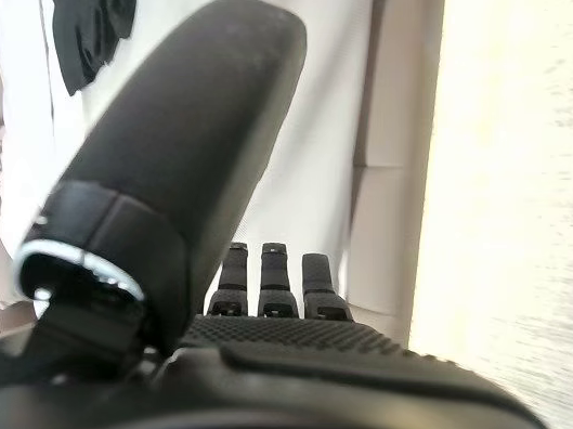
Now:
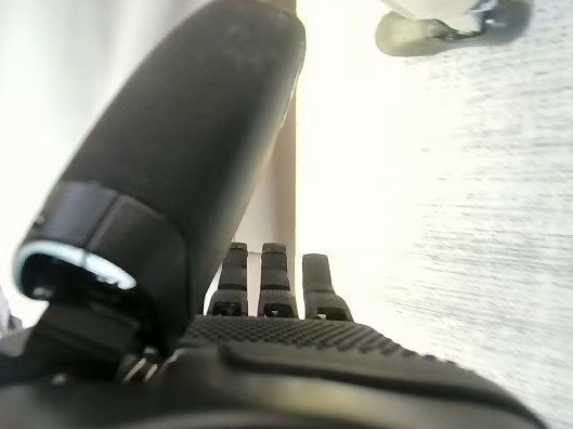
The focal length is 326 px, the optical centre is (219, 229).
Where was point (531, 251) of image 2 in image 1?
out of view
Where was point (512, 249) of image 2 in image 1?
out of view
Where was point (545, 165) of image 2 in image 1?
out of view
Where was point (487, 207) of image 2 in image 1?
out of view
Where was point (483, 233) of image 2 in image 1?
out of view
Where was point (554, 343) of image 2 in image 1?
out of view
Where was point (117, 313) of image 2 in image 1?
on the gripper
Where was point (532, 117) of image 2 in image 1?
out of view
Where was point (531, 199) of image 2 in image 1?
out of view
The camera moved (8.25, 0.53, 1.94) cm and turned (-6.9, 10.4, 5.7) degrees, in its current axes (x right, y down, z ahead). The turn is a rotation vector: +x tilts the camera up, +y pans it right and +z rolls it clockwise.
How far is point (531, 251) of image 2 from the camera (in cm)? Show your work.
In image 1: out of view, so can't triangulate
Depth by eye ≈ 56.2 cm
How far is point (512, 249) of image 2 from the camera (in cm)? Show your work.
In image 1: out of view, so can't triangulate
Depth by eye ≈ 57.6 cm
